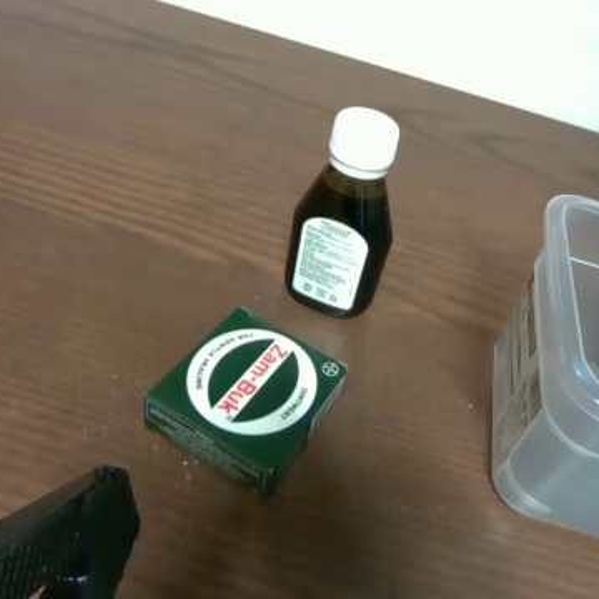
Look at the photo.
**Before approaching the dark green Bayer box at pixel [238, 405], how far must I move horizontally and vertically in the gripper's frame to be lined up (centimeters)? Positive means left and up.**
5.9, -6.8

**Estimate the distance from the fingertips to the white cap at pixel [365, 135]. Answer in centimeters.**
18.2

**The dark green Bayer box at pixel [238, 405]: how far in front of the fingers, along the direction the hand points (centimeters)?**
11.5

